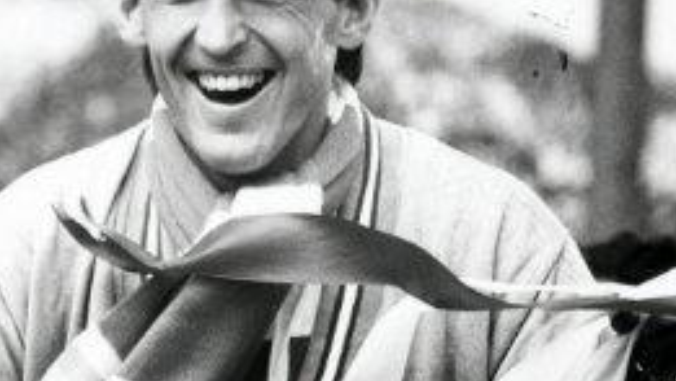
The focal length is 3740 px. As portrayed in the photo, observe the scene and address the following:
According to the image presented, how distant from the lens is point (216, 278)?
4101 millimetres

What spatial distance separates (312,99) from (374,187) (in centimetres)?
13

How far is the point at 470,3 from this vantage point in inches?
181

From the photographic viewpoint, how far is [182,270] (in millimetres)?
4099

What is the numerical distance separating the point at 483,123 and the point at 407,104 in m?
0.10

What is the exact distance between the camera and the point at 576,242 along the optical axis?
14.6 feet

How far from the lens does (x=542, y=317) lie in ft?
13.8

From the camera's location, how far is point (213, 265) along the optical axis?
161 inches

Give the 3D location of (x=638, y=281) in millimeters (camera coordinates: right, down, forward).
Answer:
(352, 106, 4372)

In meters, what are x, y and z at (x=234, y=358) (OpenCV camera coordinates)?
(-0.11, 0.18, 4.10)

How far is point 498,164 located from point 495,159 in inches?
0.4

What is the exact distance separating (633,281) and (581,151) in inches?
9.7

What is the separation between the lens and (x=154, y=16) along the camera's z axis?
4267 mm

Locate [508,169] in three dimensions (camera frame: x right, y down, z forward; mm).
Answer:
(207, -25, 4519)

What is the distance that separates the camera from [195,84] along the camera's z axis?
13.9ft

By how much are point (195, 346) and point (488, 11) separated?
0.74 m

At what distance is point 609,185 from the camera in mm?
4513

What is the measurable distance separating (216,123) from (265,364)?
0.28 metres
